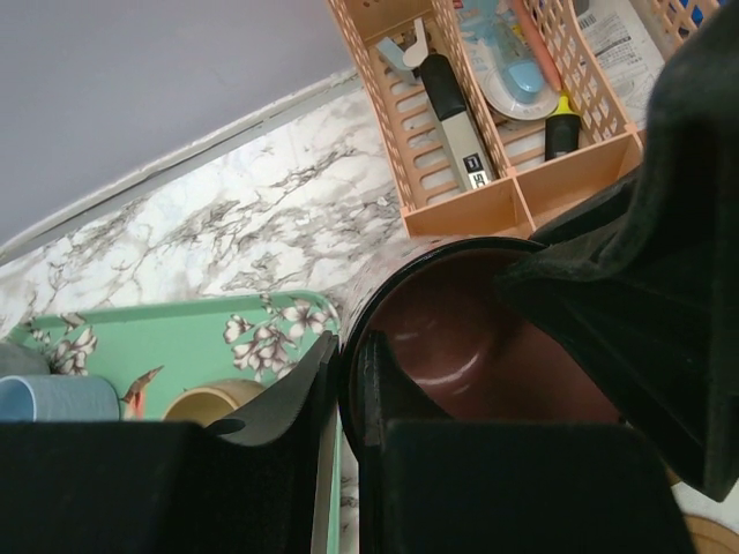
Is it point 416,234 or point 224,249 that's closer to the camera?
[1] point 416,234 [2] point 224,249
[1]
Compared to point 266,357, how much farther from the lens is point 301,121?
[1] 1.7cm [2] 15.3cm [3] 7.4cm [4] 3.6cm
[3]
In terms of distance to the camera, which is greater: point 187,146 or point 618,104?
[1] point 187,146 [2] point 618,104
[1]
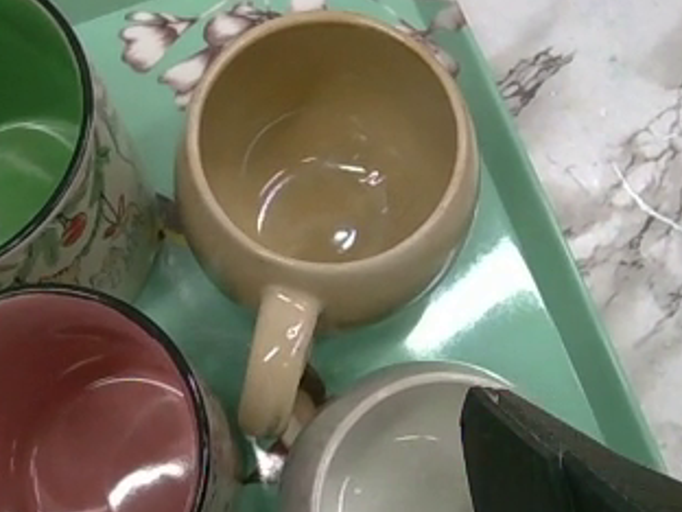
Compared to point 276,88, how much farther from the lens is point 608,215?
[1] 6.1cm [2] 12.7cm [3] 2.9cm
[1]
In terms of distance to the camera, which is greater: point 77,49 or point 510,239?
[1] point 510,239 [2] point 77,49
[1]
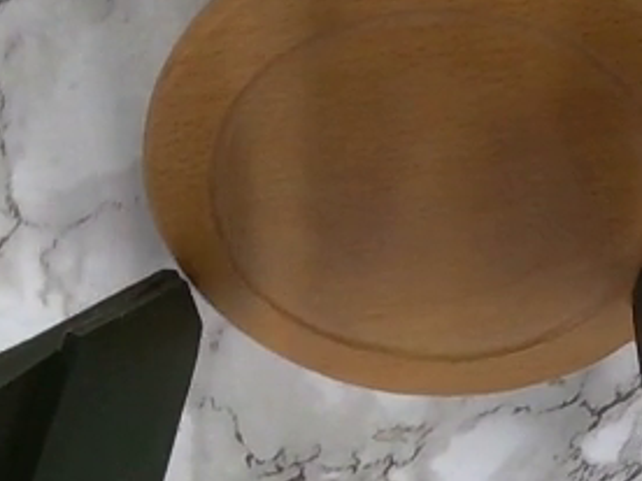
Compared to point 243,36, how much farther from the lens is point 275,217, in cm?
2.0cm
In terms of distance to the camera, which is greater: point 357,168 or point 464,384?
[1] point 464,384 [2] point 357,168
[1]
